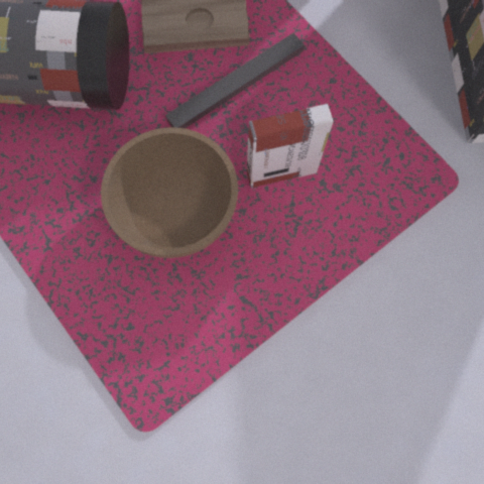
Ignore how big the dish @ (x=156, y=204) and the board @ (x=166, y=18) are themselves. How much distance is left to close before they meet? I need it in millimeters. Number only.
68
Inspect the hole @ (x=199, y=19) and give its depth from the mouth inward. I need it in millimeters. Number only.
3
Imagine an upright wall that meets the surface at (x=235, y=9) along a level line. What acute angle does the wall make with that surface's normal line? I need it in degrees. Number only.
0
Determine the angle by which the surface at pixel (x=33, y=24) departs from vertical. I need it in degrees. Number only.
84
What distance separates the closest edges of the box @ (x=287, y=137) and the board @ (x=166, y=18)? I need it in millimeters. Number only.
81
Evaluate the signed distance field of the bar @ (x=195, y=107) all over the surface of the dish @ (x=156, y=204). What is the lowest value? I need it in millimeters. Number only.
16
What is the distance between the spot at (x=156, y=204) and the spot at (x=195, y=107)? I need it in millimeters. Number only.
62
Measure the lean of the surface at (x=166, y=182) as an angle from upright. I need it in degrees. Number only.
90
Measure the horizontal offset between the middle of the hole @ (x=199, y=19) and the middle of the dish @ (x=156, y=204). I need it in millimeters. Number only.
117
